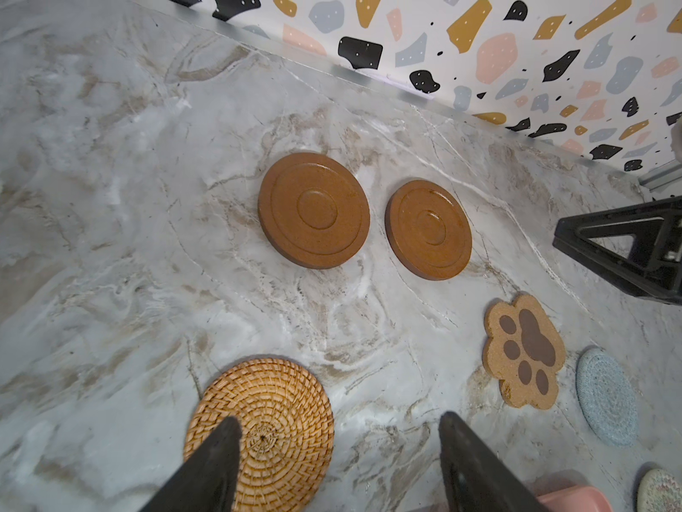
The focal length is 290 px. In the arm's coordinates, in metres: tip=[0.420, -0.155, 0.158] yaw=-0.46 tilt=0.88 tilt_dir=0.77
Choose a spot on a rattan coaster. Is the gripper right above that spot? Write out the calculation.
Rattan coaster: at (261, 431)
Going straight down, the gripper lands at: (270, 400)
Error right in the image ≈ -0.004 m
Error up in the image ≈ -0.019 m
Image right, in the arm's axes = (cos(yaw), sin(yaw)) = (cos(-0.46), sin(-0.46)) = (0.896, -0.444)
Image up, in the arm's axes = (-sin(yaw), cos(yaw)) = (0.444, 0.896)
Move = error right × image right + error up × image up = -0.004 × (0.896, -0.444) + (-0.019) × (0.444, 0.896) = (-0.012, -0.015) m
Target = tip + move = (0.420, -0.155) + (-0.012, -0.015) = (0.408, -0.170) m
Length of the move = √((-0.012)² + (-0.015)²) = 0.019 m
Lined up (within 0.02 m)? 0.019 < 0.02, so yes
